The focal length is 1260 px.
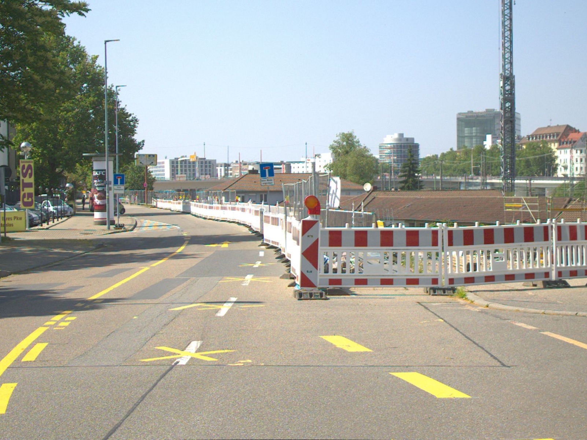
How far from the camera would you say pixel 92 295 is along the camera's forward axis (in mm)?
20388

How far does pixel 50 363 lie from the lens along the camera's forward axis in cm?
1155

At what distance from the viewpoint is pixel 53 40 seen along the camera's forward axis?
4757cm

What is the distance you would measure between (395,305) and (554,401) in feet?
27.9

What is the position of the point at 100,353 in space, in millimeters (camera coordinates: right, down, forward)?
(-1910, 1308, 12404)

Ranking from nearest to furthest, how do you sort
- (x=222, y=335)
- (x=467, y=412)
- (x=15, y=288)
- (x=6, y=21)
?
(x=467, y=412), (x=222, y=335), (x=15, y=288), (x=6, y=21)

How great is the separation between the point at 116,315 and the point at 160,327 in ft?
5.91

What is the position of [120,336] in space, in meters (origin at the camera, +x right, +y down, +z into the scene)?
(-1.91, 1.28, 13.86)

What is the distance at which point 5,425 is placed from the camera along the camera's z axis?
8.51 m

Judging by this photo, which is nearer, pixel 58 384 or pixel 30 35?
pixel 58 384

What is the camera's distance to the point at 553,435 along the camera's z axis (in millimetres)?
7928

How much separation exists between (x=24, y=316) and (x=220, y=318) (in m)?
2.79

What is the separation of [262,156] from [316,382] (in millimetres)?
42846

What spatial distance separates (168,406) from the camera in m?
9.06

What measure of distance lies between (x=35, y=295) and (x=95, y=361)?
9.64 metres

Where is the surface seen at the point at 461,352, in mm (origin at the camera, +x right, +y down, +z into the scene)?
(1642, 1291, 12310)

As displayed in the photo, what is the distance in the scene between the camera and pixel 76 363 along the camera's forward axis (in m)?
11.6

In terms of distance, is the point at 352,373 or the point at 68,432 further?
the point at 352,373

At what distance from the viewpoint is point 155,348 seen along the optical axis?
12.7 meters

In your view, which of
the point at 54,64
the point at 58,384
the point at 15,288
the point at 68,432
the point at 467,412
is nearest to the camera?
the point at 68,432

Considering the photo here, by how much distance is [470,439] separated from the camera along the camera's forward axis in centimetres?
790

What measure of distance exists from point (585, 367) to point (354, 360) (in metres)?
2.12
